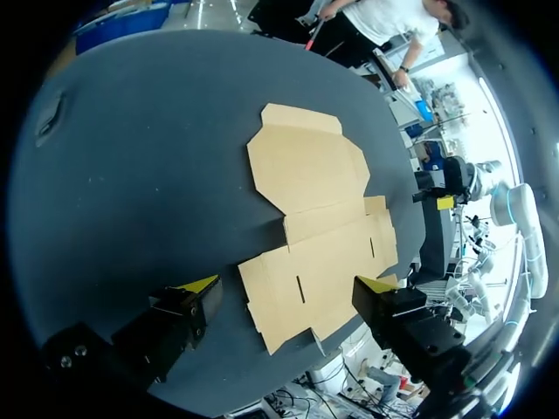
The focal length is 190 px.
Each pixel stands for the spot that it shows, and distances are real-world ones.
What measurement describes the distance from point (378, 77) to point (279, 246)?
84.66 inches

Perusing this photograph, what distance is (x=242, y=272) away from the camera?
19.5 cm

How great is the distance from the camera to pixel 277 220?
0.807 ft

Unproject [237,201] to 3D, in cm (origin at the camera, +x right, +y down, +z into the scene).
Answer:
(-6.2, -1.8, 21.9)

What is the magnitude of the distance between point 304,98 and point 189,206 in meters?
0.294

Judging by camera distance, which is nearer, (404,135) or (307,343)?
(307,343)

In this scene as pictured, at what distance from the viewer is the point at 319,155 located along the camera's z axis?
0.302 meters

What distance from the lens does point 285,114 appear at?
0.273 metres

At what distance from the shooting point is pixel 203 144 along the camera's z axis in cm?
20.3

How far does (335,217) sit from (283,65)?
339 millimetres

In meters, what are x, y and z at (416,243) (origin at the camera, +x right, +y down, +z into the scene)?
(0.445, 0.098, 0.521)

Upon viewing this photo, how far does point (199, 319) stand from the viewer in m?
0.074

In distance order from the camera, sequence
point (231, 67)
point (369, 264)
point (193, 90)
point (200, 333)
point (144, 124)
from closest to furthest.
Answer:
point (200, 333)
point (144, 124)
point (193, 90)
point (231, 67)
point (369, 264)

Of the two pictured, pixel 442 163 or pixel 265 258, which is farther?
pixel 442 163

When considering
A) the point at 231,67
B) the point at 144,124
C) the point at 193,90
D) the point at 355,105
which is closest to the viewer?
the point at 144,124

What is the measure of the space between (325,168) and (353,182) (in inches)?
2.91

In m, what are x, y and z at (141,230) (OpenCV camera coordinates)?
(-0.159, 0.016, 0.152)

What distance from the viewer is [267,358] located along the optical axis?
205 millimetres

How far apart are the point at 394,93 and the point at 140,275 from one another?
1.526 metres

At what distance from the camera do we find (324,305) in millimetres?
269

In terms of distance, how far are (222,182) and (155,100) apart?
0.163 m

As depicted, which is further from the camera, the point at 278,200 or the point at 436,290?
the point at 436,290

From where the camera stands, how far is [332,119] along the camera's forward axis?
1.100ft
